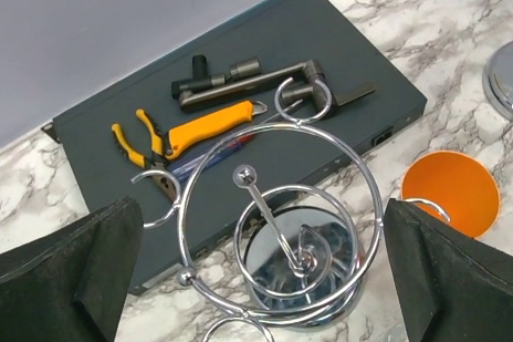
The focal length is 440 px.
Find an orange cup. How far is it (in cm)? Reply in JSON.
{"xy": [450, 179], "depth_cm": 41.7}
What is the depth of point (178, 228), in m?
0.32
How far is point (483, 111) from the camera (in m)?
0.59
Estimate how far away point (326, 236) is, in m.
0.52
